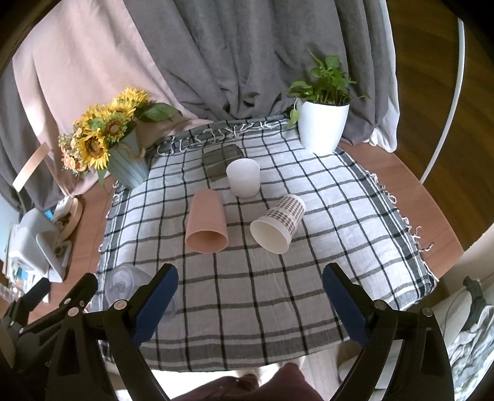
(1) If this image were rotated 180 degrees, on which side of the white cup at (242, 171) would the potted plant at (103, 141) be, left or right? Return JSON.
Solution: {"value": "right"}
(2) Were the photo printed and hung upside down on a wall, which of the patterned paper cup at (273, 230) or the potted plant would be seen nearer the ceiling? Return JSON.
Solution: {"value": "the patterned paper cup"}
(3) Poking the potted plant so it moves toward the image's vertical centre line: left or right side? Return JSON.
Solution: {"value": "left"}
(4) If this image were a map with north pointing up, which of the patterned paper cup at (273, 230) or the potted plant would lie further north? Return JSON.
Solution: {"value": "the potted plant"}
